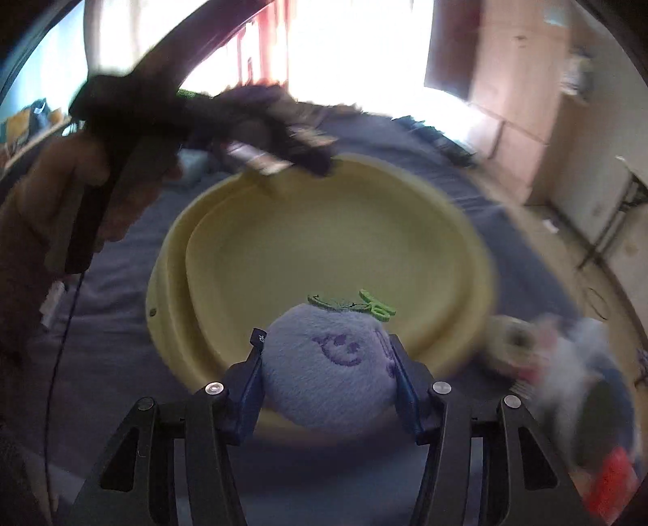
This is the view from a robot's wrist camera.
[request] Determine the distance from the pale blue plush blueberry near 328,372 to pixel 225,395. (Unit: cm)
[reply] 3.8
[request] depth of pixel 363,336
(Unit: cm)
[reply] 9.7
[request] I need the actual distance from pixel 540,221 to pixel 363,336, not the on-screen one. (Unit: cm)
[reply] 199.2
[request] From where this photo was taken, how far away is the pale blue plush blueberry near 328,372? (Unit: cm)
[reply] 8.9
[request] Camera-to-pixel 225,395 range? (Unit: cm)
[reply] 7.3
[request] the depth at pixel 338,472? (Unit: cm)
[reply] 16.5
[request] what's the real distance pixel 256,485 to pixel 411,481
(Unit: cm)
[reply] 13.0
